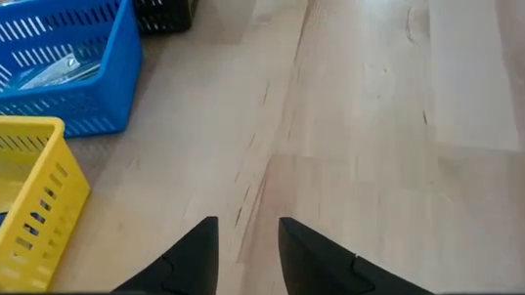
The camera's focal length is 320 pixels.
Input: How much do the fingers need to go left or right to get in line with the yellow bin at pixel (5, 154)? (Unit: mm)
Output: left: 149
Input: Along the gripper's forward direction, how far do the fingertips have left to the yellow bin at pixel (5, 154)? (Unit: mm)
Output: 98
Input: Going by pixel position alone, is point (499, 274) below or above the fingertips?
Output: below
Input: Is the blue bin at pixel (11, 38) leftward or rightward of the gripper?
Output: left
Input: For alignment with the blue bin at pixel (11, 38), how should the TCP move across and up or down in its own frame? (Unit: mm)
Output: left: 195 and up: 77
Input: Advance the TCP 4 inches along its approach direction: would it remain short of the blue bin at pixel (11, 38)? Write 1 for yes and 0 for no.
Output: 1
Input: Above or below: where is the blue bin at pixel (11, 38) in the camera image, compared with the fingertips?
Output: above
